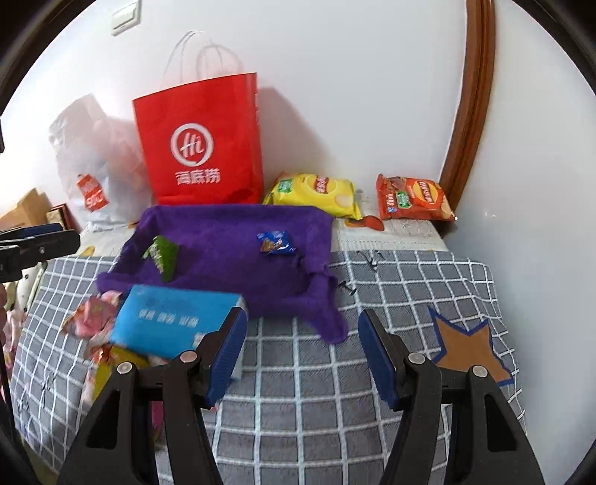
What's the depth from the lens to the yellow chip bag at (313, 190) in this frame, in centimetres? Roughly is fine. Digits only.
44
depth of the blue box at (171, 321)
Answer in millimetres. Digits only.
205
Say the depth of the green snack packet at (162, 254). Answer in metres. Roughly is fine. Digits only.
0.29
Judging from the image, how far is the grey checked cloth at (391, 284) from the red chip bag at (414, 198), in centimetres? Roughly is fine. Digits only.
24
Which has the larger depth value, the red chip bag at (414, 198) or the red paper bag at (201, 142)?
red chip bag
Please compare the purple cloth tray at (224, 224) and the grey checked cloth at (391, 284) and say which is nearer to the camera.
grey checked cloth
